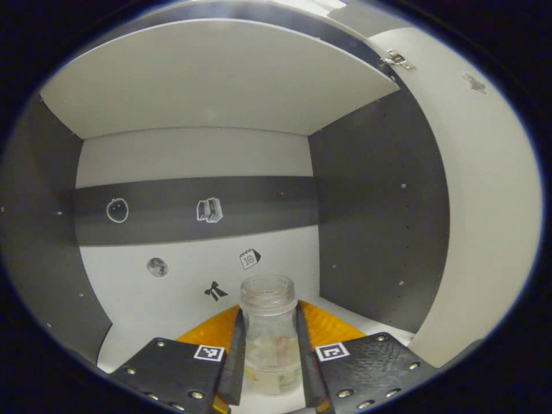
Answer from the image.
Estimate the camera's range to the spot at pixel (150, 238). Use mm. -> ~253 mm.
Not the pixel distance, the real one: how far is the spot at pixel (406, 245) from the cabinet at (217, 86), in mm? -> ~373 mm.
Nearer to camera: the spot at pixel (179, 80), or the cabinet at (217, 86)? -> The spot at pixel (179, 80).
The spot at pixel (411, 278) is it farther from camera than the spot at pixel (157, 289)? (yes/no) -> No.
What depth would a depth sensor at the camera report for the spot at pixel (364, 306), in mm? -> ~285 mm.
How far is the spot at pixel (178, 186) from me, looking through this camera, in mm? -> ~283 mm.
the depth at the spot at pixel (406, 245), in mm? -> ~221 mm.
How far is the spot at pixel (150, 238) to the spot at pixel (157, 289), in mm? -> ~107 mm.
